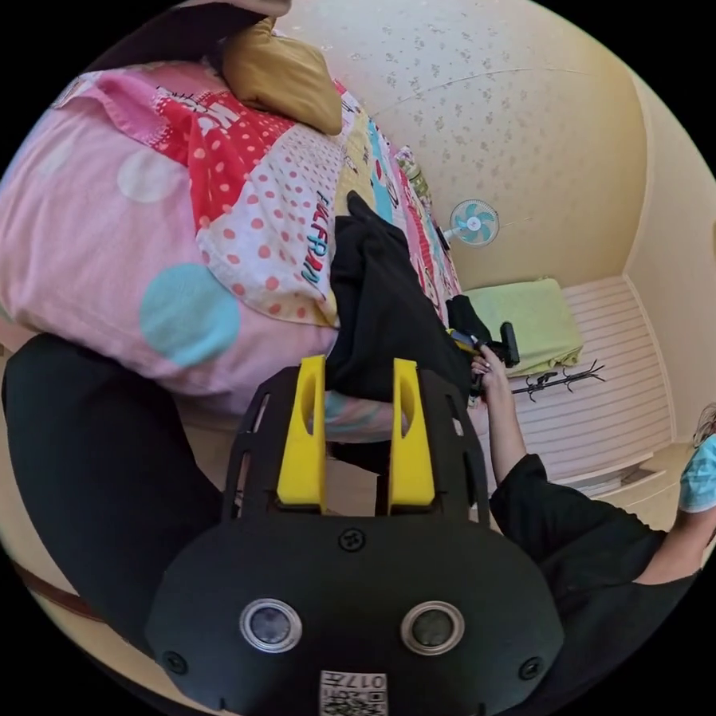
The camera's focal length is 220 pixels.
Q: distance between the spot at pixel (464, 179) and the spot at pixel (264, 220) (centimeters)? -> 198 centimeters.
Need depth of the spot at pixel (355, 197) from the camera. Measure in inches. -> 14 inches.
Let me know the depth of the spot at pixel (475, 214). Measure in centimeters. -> 142 centimeters.
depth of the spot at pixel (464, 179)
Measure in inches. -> 52 inches.
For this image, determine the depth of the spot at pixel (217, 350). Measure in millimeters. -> 147 millimeters.
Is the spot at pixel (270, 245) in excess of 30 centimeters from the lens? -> No.
